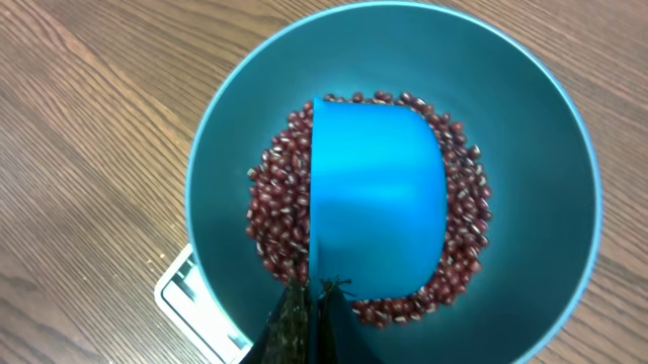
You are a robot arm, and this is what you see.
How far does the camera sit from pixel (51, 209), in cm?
26 centimetres.
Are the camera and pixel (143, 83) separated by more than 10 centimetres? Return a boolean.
True
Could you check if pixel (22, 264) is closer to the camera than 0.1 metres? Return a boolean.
False
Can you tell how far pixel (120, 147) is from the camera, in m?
0.26 metres.
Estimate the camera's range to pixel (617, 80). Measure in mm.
237 millimetres.
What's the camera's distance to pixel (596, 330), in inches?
8 inches.
